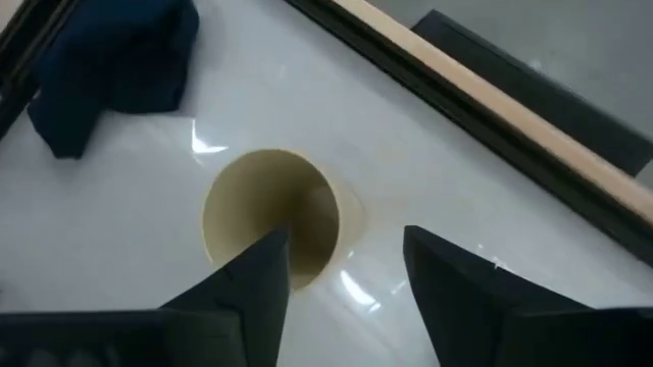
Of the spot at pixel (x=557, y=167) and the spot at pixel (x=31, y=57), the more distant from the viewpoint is the spot at pixel (x=31, y=57).
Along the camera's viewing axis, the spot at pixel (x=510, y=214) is 264 millimeters out.
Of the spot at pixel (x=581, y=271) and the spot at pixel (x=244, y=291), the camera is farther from the spot at pixel (x=581, y=271).
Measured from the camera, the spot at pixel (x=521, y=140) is 260 millimeters away.
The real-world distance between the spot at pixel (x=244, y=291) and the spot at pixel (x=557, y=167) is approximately 272 millimeters.
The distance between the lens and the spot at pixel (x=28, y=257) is 381 millimeters.
